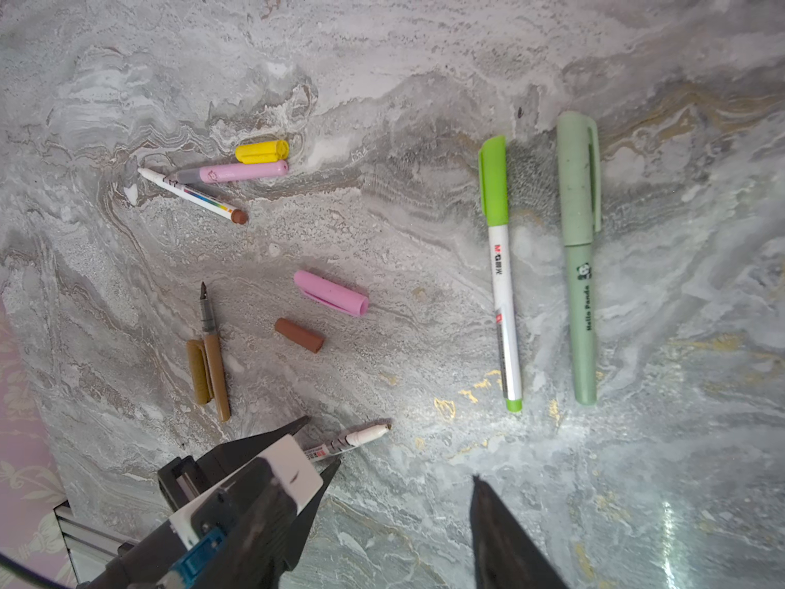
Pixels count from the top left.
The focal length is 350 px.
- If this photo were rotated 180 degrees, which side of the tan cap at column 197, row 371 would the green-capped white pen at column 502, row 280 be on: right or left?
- left
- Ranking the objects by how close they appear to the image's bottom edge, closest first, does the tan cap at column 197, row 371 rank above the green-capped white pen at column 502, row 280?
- yes
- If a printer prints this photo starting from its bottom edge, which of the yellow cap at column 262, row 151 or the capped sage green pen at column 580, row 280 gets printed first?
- the capped sage green pen
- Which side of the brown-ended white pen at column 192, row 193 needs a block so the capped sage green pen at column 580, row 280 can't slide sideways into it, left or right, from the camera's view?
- right
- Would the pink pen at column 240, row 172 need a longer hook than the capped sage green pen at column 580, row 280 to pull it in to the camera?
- yes
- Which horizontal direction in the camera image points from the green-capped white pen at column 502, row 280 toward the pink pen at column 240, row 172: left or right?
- left
